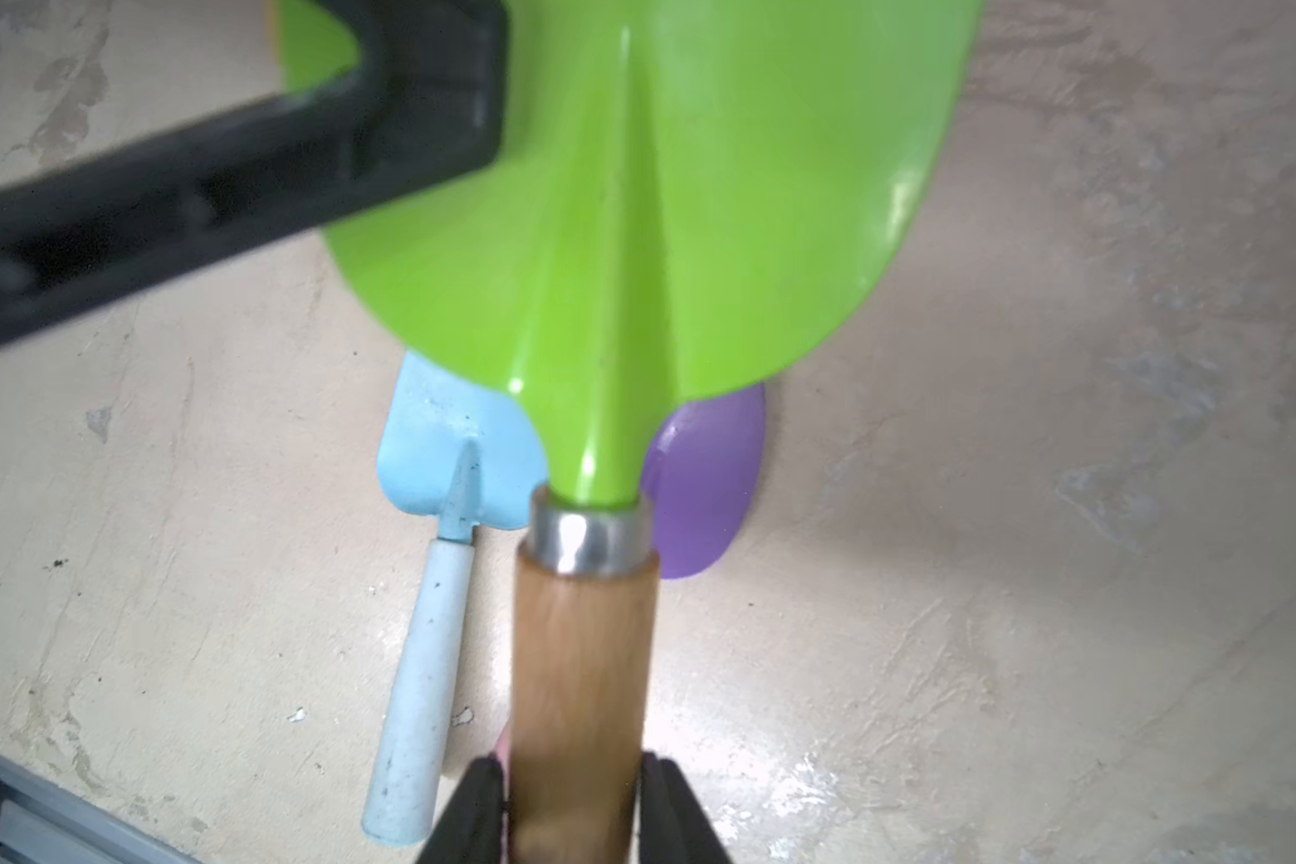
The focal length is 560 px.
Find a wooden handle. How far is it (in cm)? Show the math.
Pixel: (582, 622)
Edges: (509, 764), (638, 768)
Apparent size = √((638 - 509)² + (768 - 764)²) = 129 px
Actual size ≈ 1.9 cm
Depth = focal length × actual size / apparent size = 560 × 1.9 / 129 = 8.2 cm
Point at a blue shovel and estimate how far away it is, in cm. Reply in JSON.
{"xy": [460, 459], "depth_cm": 23.1}
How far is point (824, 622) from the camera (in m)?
0.203
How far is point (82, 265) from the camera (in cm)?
5.6
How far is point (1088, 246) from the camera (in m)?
0.183
